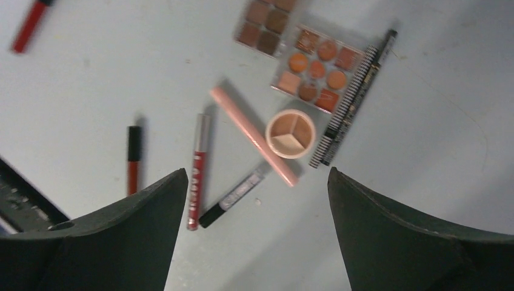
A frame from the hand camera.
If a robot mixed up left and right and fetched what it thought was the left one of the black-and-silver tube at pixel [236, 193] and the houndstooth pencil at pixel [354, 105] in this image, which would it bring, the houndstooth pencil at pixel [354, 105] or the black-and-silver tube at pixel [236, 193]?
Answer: The houndstooth pencil
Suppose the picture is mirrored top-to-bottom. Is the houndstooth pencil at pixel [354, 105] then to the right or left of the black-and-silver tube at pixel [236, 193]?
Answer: Right
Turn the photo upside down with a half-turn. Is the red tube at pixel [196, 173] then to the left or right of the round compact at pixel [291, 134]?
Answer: Right
